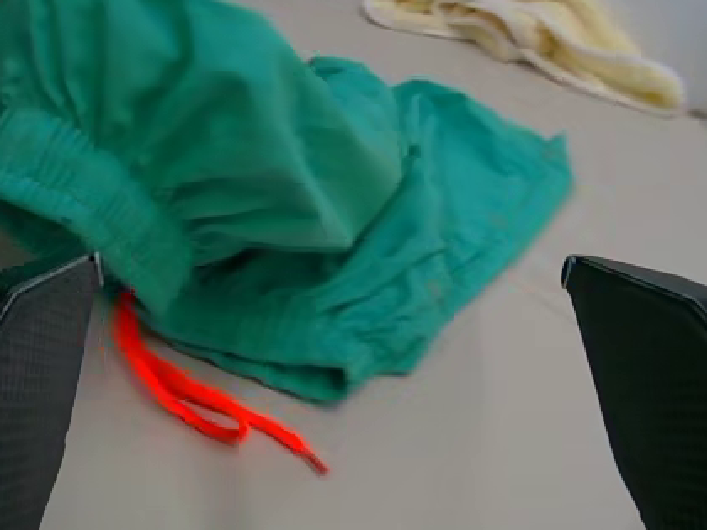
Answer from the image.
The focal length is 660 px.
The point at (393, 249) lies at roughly 30 cm from the camera.
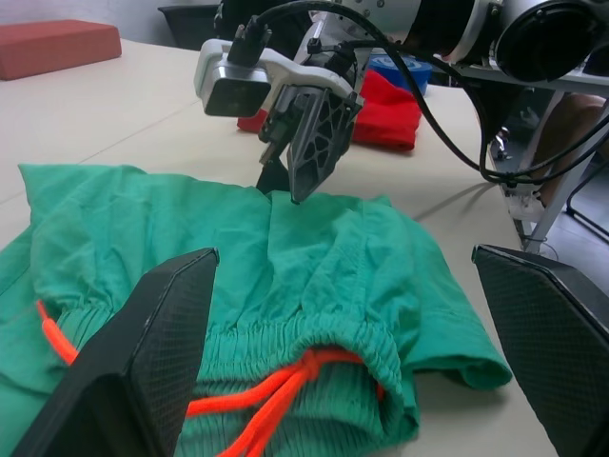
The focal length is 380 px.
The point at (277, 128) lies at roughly 26 cm from the camera.
